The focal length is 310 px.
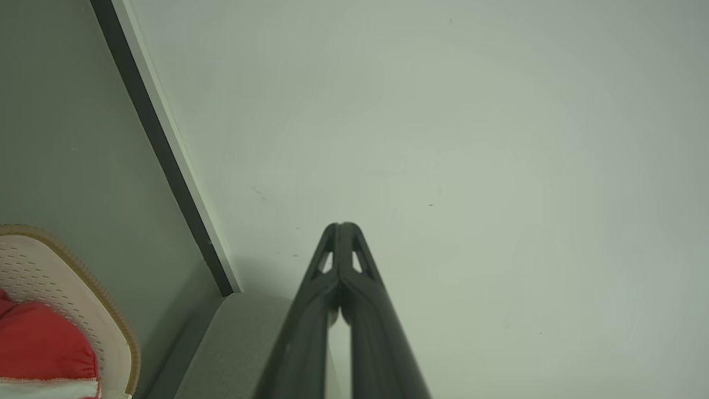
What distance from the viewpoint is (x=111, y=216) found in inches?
21.41

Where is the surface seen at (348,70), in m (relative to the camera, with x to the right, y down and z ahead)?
(-0.011, -0.224, 0.556)

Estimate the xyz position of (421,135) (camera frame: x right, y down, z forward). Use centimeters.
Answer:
(13.0, -12.3, 61.4)

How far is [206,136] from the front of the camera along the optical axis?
0.605 metres

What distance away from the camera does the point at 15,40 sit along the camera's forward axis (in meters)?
0.396

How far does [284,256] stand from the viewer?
29.72 inches

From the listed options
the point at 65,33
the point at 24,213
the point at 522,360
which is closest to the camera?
the point at 24,213

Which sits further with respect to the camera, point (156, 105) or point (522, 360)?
point (522, 360)

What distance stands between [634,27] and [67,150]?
94.4cm

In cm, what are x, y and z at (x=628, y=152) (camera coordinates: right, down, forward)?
(53.1, -9.2, 60.9)

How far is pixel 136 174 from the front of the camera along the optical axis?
61.5cm

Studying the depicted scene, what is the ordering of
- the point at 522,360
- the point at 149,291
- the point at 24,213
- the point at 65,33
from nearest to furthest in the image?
the point at 24,213, the point at 65,33, the point at 149,291, the point at 522,360

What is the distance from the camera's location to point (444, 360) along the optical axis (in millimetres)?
869

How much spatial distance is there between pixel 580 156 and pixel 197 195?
0.794 metres

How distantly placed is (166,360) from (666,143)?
1119 millimetres

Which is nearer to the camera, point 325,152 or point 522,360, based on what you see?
point 325,152

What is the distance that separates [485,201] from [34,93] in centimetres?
81.5

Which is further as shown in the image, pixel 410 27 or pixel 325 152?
pixel 325 152

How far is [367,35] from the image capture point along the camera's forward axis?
1.739ft

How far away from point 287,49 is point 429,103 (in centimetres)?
26.9

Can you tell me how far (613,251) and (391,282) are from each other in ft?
1.683

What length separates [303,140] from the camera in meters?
0.614

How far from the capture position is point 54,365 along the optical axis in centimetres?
31.7
